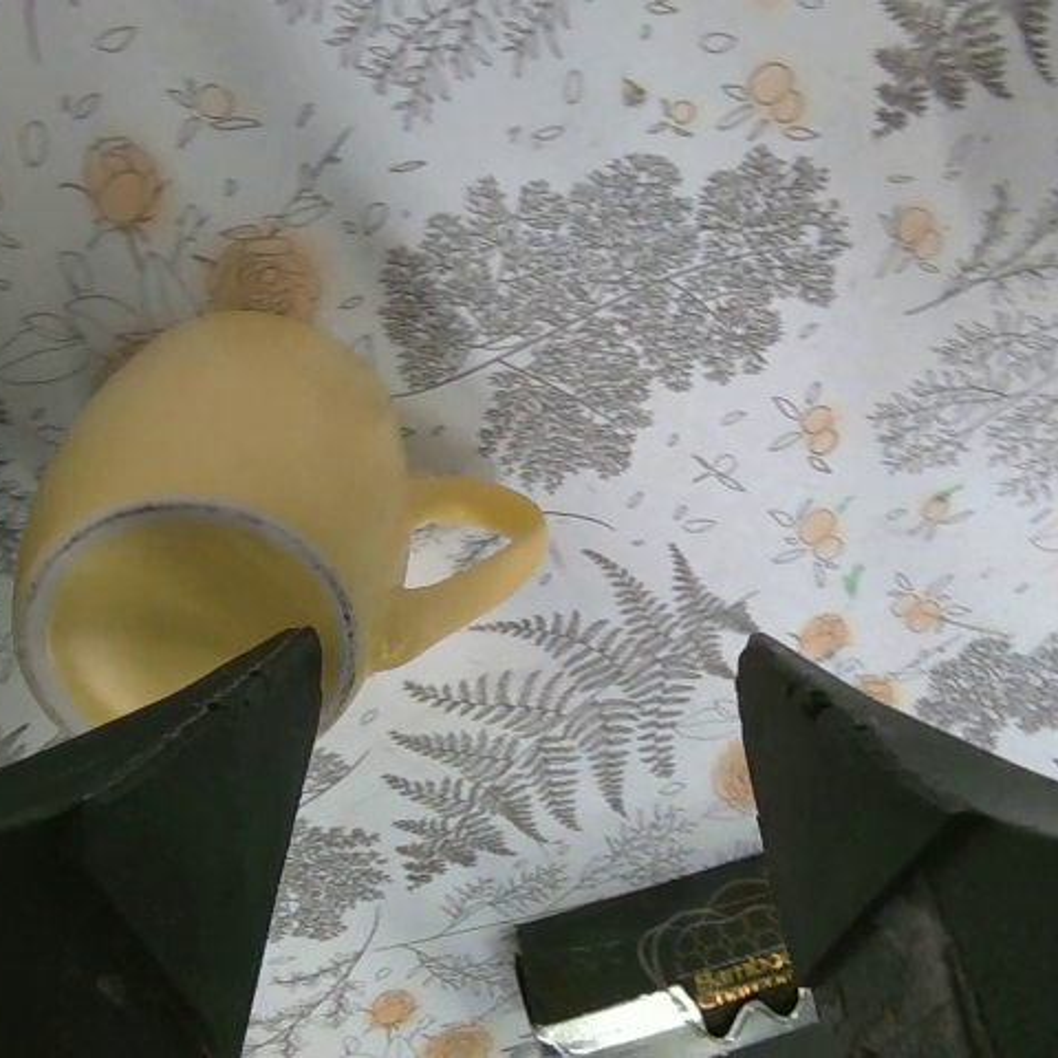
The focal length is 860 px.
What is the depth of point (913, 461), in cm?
27.8
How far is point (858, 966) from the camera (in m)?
0.093
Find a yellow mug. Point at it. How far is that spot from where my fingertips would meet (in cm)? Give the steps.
Where the fingertips would meet: pixel (523, 649), depth ≈ 14.9 cm
Yellow mug: pixel (212, 508), depth ≈ 13.6 cm
Forward = object depth − fingertip depth = 13.6 − 14.9 = -1.3 cm
Right of the fingertips ≈ -4.9 cm
Down from the fingertips ≈ -2.4 cm
Total distance = √(forward² + right² + down²) = √((-1.3)² + (-4.9)² + (-2.4)²) = 5.6 cm
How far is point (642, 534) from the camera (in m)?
0.271
